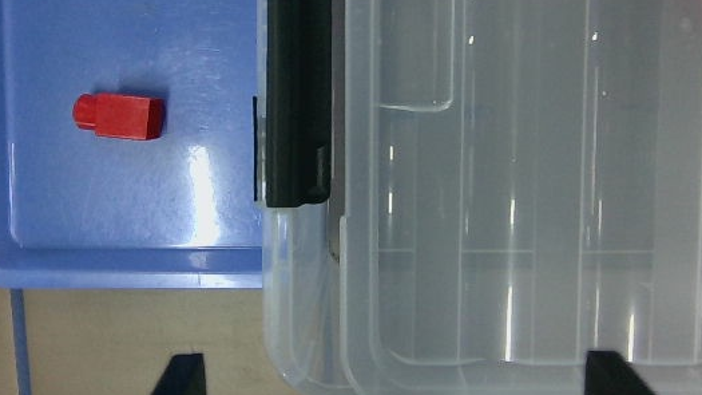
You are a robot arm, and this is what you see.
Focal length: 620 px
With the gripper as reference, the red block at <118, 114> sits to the left.
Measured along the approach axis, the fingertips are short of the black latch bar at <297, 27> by 15.5 centimetres.
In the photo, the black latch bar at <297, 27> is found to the left of the gripper.
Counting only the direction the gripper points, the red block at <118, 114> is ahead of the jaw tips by 29.7 centimetres.
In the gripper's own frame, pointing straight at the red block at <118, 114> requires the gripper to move up.
